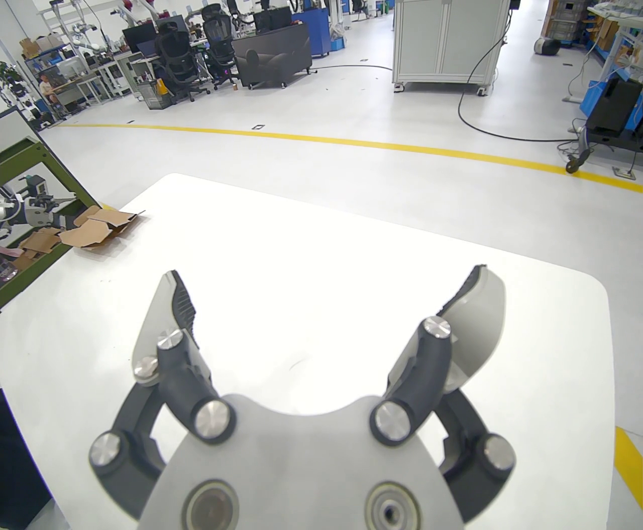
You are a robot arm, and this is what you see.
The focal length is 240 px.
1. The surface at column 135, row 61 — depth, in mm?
In this image, the depth of the surface at column 135, row 61 is roughly 2921 millimetres.
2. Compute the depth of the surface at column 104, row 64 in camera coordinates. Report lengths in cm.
The range from the camera to the surface at column 104, row 64 is 372.4 centimetres.
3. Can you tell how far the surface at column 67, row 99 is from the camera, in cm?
The estimated depth of the surface at column 67, row 99 from the camera is 381.9 centimetres.
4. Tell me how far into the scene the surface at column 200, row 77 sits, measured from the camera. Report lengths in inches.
The surface at column 200, row 77 is at a depth of 129.3 inches.
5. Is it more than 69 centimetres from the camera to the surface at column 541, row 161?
Yes.
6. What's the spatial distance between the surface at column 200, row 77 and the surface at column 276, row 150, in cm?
Measured point to point, the surface at column 200, row 77 and the surface at column 276, row 150 are 277.2 centimetres apart.
